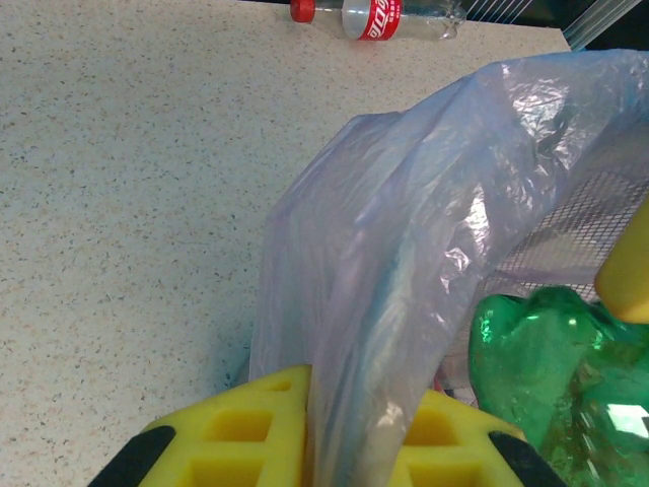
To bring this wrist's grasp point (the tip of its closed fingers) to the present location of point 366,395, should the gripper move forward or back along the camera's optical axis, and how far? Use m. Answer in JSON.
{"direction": "back", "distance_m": 0.037}

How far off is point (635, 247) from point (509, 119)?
0.146 ft

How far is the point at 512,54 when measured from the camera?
62.9 cm

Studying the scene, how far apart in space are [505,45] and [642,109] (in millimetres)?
653

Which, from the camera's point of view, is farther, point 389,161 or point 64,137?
point 64,137

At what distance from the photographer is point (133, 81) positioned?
0.377m

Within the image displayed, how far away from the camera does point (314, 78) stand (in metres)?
0.461

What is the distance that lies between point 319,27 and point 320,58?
49 mm

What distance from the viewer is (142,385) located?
0.981 ft

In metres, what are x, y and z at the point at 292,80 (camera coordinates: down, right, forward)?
(-0.185, -0.036, 0.448)

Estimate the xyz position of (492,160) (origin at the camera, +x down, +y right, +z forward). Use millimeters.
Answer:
(-15, 30, 71)

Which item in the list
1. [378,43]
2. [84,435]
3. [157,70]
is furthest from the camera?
[378,43]

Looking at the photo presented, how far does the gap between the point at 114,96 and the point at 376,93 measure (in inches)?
11.56

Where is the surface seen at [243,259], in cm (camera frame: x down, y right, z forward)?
(1.5, -7.3, 36.0)

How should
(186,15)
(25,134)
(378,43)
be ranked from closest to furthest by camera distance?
(25,134)
(186,15)
(378,43)

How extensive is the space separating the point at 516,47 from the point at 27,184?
0.698m

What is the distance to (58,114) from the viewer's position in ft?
1.122

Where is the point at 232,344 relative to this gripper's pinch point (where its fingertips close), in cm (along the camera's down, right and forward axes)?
(5.1, -7.9, 23.9)

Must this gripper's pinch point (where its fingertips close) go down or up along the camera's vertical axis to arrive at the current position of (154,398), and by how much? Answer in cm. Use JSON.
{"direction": "down", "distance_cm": 8.4}

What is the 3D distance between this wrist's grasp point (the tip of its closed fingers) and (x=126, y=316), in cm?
27.0

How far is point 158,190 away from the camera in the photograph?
35.2 centimetres

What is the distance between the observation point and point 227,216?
0.368m

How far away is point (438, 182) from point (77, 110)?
1.264 feet

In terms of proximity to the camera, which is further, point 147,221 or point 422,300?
point 147,221

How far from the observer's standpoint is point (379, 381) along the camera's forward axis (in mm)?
57

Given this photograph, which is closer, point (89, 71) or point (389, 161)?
point (389, 161)

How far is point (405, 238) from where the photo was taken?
0.064 metres
